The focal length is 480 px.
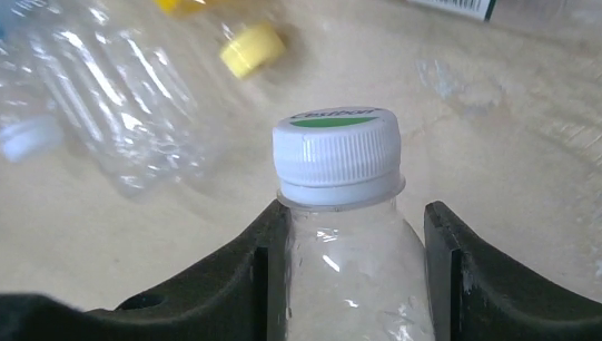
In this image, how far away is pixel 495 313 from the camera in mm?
71

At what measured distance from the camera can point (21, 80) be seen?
0.287 metres

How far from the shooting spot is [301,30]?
26.0 centimetres

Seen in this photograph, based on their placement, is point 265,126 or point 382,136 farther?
point 265,126

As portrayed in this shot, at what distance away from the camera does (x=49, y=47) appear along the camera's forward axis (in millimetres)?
252

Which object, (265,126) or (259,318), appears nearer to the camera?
(259,318)

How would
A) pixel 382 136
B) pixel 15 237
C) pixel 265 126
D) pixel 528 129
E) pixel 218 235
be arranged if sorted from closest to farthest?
pixel 382 136
pixel 528 129
pixel 265 126
pixel 218 235
pixel 15 237

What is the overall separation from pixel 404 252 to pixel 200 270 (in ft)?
0.206

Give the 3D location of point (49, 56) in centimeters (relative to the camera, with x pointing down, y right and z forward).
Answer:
(-5.6, -12.3, 25.3)

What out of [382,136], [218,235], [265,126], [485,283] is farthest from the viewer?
[218,235]

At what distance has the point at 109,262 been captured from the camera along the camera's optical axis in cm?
34.0

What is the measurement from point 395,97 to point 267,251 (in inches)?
6.51

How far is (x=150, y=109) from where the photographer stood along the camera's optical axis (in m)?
0.257

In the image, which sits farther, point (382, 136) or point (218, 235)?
point (218, 235)

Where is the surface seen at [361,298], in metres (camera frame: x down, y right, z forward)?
(0.035, 0.017, 0.131)

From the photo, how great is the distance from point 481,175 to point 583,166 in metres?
0.051

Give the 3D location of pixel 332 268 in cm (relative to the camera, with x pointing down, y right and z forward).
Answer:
(2.7, 0.9, 13.3)

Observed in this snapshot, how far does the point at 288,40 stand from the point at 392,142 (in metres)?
0.151

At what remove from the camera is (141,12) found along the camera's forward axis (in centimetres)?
27.9

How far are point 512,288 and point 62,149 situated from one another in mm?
316

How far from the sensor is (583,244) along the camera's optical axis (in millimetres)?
234

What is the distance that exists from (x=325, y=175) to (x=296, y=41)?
15.4 centimetres

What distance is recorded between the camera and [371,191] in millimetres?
128
